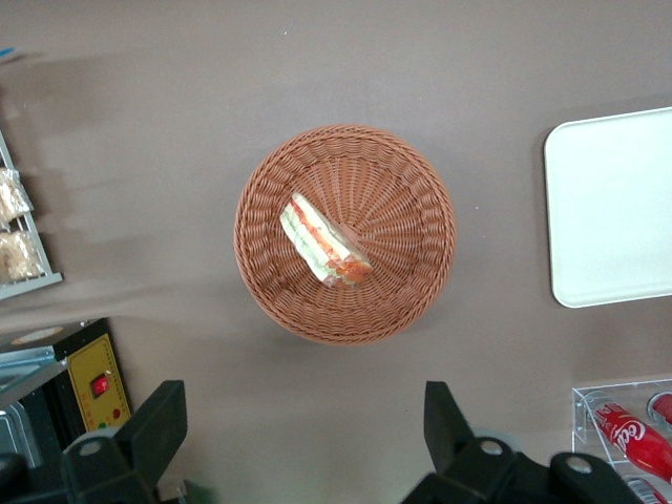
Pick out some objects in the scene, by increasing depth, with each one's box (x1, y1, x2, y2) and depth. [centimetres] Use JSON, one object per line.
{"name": "wrapped sandwich", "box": [280, 193, 373, 288], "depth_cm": 47.0}
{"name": "black and yellow machine", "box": [0, 319, 132, 467], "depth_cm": 50.2}
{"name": "red cola bottle", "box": [585, 391, 672, 484], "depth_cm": 51.5}
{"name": "round wicker basket", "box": [234, 125, 456, 344], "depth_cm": 56.4}
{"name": "white tray", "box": [545, 107, 672, 308], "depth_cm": 56.7}
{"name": "packaged bread", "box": [0, 168, 32, 229], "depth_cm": 56.8}
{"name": "packaged bread", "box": [0, 231, 44, 284], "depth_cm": 57.7}
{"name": "gray wire rack", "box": [0, 131, 63, 300], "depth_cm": 58.0}
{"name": "clear plastic bin", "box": [572, 379, 672, 502], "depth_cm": 62.1}

